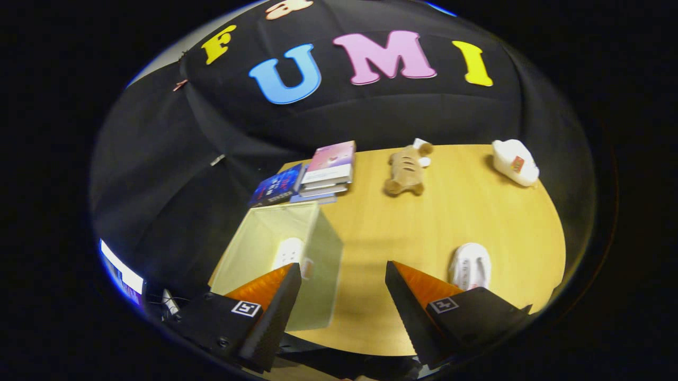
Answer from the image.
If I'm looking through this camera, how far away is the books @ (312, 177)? 52.1 cm
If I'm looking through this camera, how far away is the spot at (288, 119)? 73.1 cm
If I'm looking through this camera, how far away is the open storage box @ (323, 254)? 30.9 cm
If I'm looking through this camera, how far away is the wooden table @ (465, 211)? 36.3 cm
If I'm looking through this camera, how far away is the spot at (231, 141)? 84.9 cm
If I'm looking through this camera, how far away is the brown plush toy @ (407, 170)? 46.1 cm
